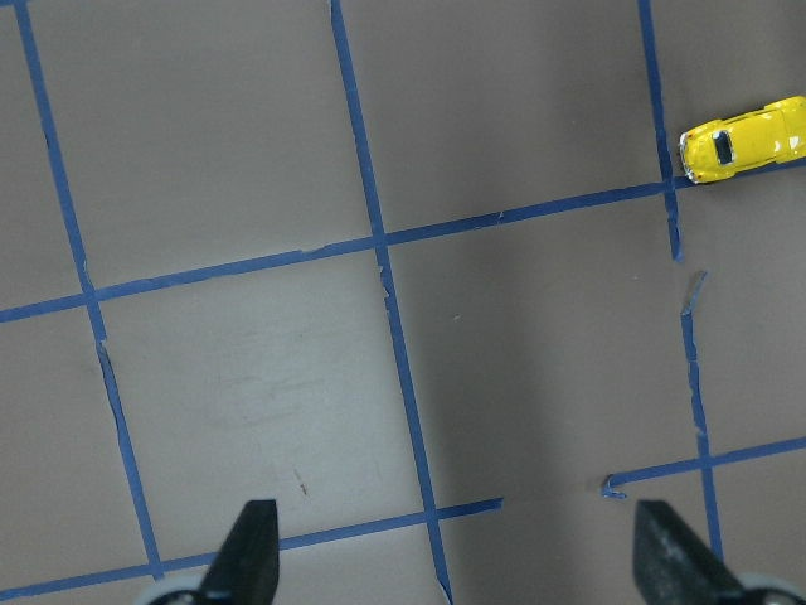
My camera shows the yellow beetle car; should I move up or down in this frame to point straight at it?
up
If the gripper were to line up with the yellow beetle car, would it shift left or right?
right
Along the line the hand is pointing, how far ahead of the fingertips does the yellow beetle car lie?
about 30.8 centimeters
